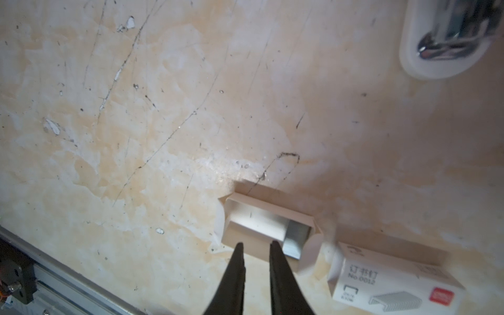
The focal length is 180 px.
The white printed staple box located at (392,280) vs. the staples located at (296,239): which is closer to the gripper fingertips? staples
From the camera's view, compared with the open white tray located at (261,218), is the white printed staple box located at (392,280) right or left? right
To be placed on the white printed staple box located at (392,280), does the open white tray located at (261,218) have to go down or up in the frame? down
